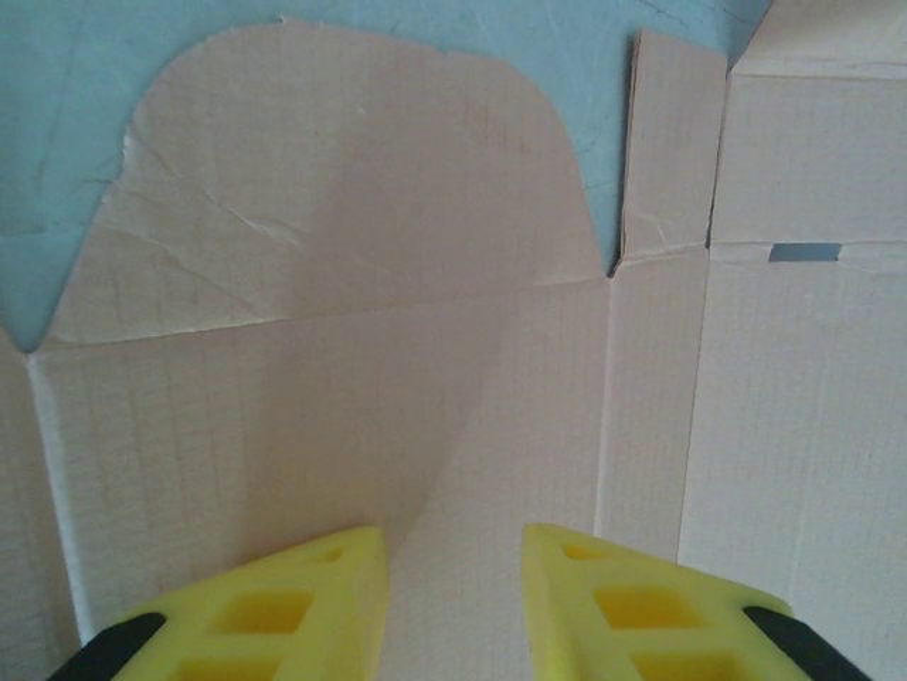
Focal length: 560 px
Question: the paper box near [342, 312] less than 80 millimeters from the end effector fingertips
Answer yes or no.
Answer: Yes.

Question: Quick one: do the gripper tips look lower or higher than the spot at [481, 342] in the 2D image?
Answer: Lower.

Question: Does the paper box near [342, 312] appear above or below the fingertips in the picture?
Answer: Above.

